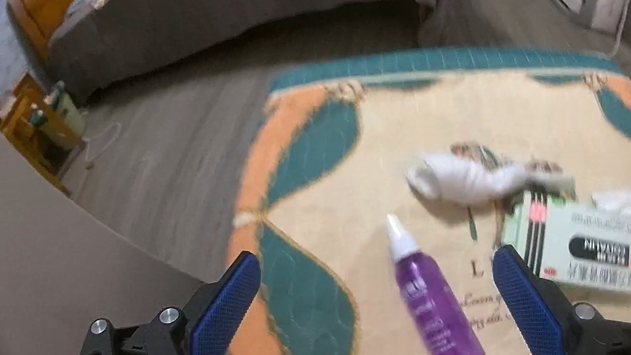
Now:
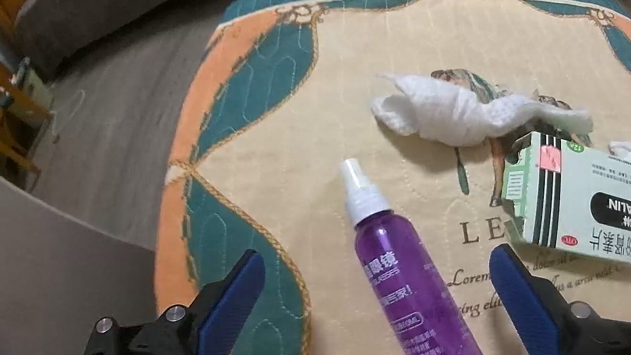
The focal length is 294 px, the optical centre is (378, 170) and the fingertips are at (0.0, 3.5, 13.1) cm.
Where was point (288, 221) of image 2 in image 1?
[344, 259]
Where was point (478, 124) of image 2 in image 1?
[484, 189]
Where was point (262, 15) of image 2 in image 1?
[314, 91]
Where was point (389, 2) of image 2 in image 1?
[417, 82]
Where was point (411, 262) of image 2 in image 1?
[435, 287]
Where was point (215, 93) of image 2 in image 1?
[278, 155]
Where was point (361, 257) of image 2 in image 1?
[399, 284]
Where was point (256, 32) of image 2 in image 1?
[310, 105]
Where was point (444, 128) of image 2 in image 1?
[459, 193]
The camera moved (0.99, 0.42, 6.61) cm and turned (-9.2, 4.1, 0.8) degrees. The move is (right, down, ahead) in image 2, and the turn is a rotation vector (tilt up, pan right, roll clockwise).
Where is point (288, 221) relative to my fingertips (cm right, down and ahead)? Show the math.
Match in image 1: (344, 259)
Lens distortion: small
Without the rotation = (344, 259) rotated by (9.2, -4.1, -0.8) degrees = (325, 211)
Parallax in x = 325 - 288 = 37 px
Pixels from centre = 325 - 378 = -53 px
Depth = (focal length · move right - pixels from centre · move ahead) / parallax = (294 · 0.99 - (-53) · 6.61) / 37 = (291.06 - (-350.33)) / 37 = 641.39 / 37 = 17.3 cm
Right of the camera ≈ -5.6 cm
Down from the camera ≈ 3.1 cm
From the fingertips = (right, down, depth) - fingertips = (-5.6, 3.1, 17.3) - (0.0, 3.5, 13.1) = (-5.6, -0.4, 4.2) cm
Between the fingers? no
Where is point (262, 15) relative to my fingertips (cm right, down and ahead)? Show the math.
Match in image 1: (314, 91)
Lens distortion: too large to triangulate
Depth ≈ 23.8 cm
Right of the camera ≈ -11.2 cm
Down from the camera ≈ -14.9 cm
From the fingertips = (right, down, depth) - fingertips = (-11.2, -14.9, 23.8) - (0.0, 3.5, 13.1) = (-11.2, -18.4, 10.7) cm
Between the fingers? no
